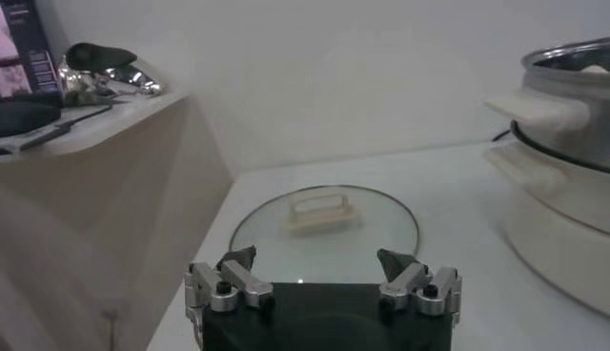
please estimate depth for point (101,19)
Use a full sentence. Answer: Looking through the camera, point (101,19) is about 0.615 meters away.
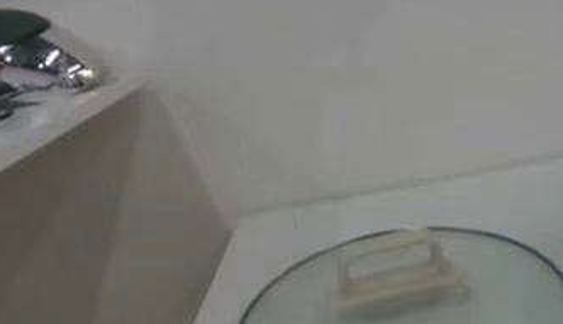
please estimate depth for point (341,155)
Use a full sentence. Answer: Looking through the camera, point (341,155) is about 0.705 meters away.
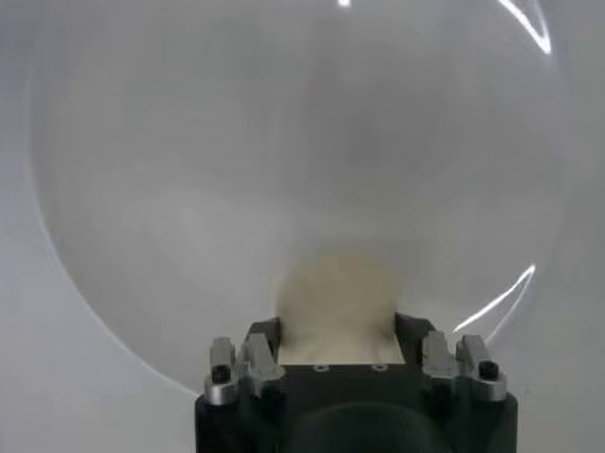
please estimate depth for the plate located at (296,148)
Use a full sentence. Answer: Looking through the camera, the plate located at (296,148) is about 0.247 meters away.
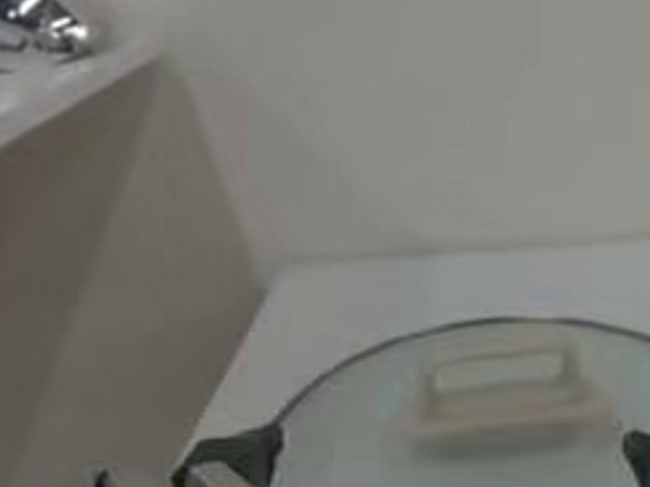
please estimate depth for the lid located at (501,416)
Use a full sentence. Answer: Looking through the camera, the lid located at (501,416) is about 0.458 meters away.
